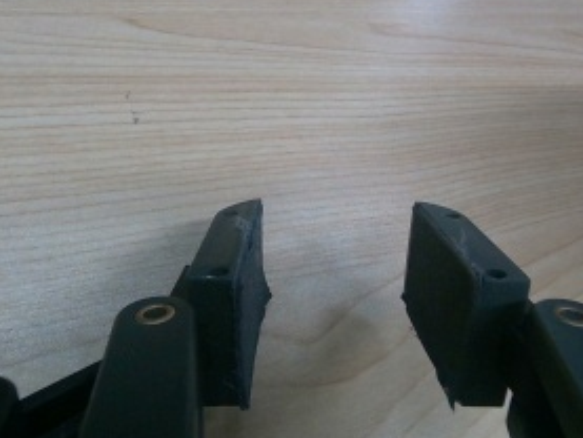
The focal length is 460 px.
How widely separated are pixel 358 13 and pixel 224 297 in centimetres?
15.0

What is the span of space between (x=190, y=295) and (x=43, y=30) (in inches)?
4.18

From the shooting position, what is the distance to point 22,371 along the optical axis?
0.089 m

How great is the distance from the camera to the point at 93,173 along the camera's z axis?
0.115m

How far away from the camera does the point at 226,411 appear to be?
0.312ft

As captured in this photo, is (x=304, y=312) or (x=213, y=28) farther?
(x=213, y=28)

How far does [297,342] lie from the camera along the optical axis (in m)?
0.107

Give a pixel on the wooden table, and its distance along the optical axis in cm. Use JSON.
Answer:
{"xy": [165, 100], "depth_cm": 13.3}

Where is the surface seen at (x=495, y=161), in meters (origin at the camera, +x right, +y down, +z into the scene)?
(0.072, -0.020, 0.161)

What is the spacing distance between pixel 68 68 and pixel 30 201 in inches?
1.74

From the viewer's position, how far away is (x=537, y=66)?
0.203m

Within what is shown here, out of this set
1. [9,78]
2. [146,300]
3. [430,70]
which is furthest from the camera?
[430,70]

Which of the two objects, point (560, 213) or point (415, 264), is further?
point (560, 213)

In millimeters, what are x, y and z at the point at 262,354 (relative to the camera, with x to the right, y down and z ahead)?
(-7, 31, 103)

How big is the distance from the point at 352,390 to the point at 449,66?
13.6 cm

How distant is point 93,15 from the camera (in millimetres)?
142

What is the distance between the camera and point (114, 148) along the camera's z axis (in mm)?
120

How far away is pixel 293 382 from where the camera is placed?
0.102 metres
